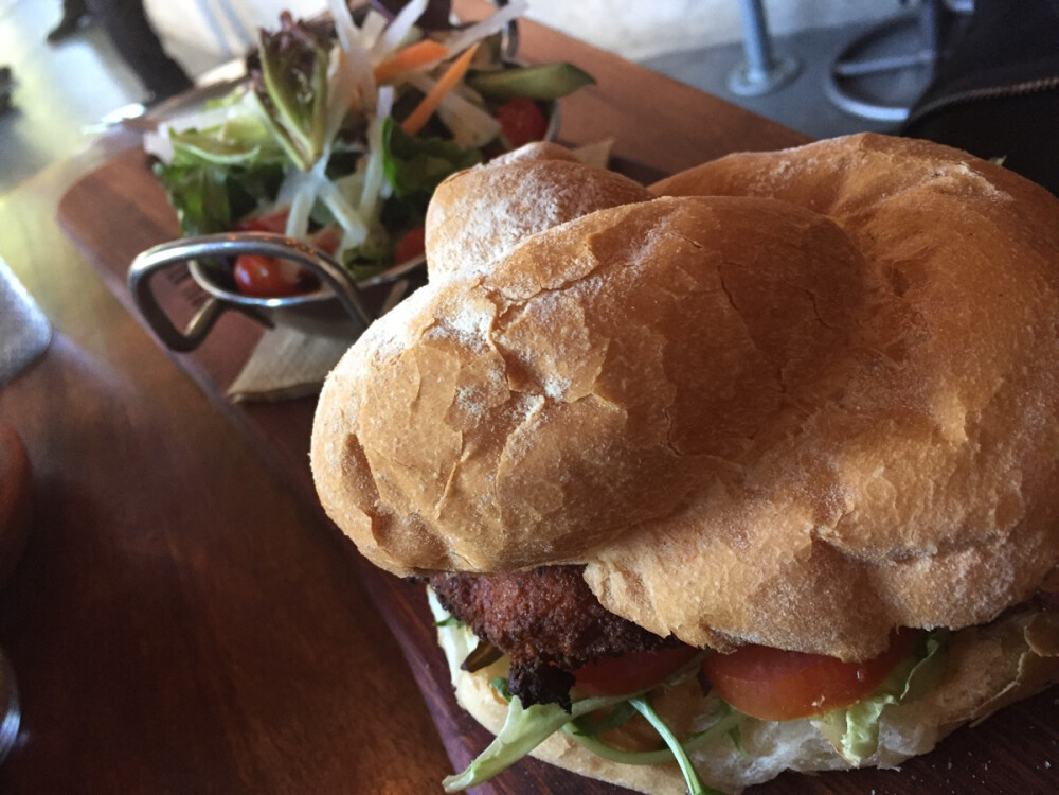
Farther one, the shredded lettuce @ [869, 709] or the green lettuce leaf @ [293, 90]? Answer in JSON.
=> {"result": "green lettuce leaf"}
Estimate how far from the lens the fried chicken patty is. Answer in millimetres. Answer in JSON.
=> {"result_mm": 237}
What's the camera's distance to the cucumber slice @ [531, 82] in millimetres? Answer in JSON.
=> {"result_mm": 394}
